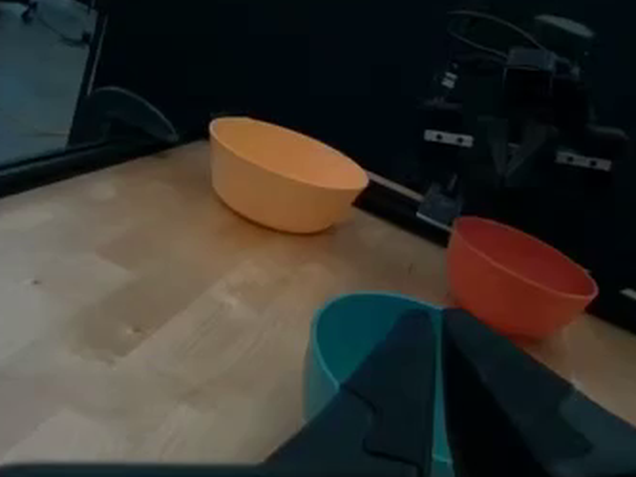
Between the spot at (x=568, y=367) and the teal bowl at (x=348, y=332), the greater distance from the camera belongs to the spot at (x=568, y=367).
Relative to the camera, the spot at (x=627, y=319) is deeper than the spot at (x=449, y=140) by 5.6 in.
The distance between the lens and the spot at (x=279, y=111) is 36.4 in.
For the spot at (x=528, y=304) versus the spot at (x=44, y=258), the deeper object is the spot at (x=528, y=304).
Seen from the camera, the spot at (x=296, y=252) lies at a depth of 22.8 in.
